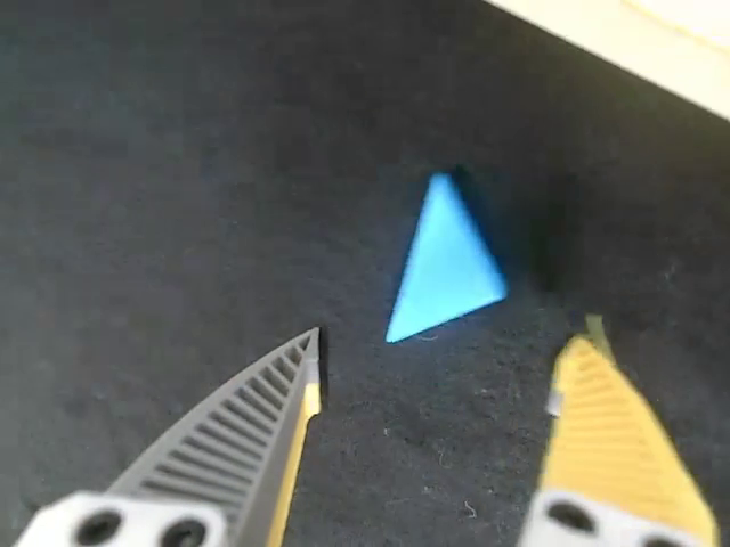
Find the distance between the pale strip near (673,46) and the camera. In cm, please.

Around 10.7 cm.

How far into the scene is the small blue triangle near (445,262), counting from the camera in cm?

Around 13.4 cm.

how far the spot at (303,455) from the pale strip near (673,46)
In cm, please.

Around 15.7 cm.

